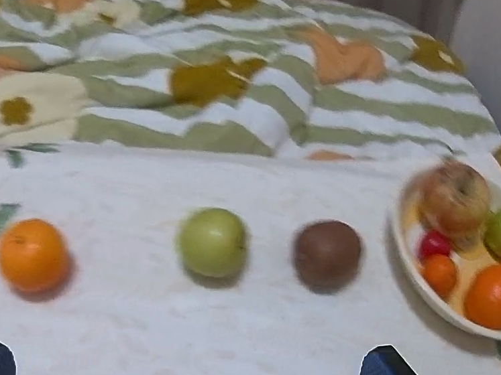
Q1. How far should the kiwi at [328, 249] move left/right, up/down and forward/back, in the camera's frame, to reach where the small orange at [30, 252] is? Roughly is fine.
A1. left by 23 centimetres; down by 0 centimetres; back by 1 centimetre

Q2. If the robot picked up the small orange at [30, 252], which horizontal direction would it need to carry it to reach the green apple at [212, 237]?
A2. right

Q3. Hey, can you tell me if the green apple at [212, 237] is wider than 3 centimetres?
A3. yes

